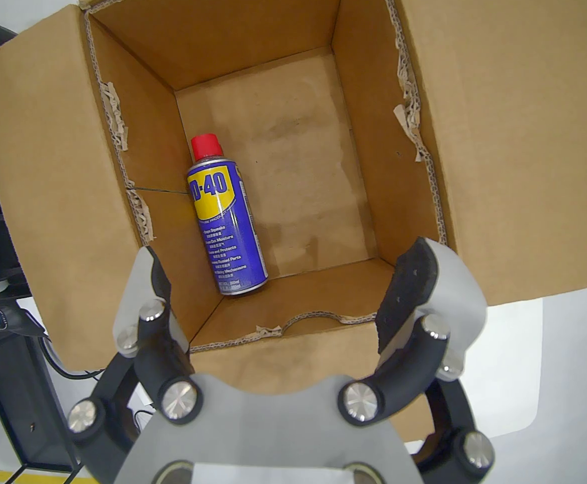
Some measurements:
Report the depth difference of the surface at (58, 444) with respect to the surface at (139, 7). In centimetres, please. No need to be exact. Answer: By about 70 centimeters.
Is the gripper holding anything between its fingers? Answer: No, its fingers are open and empty.
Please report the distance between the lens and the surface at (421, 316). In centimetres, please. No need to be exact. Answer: It's 7 centimeters away.
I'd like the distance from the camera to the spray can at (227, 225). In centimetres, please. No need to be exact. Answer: Looks like 27 centimeters.
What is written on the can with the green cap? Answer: The cap is red, not green; the label reads WD-40.
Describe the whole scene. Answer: A robot gripper with grey and black fingers is held over an open cardboard box. Inside the box, a blue and yellow can lies near the left side. The box flaps are folded outward, and some dark equipment and a cable are visible at the left edge.
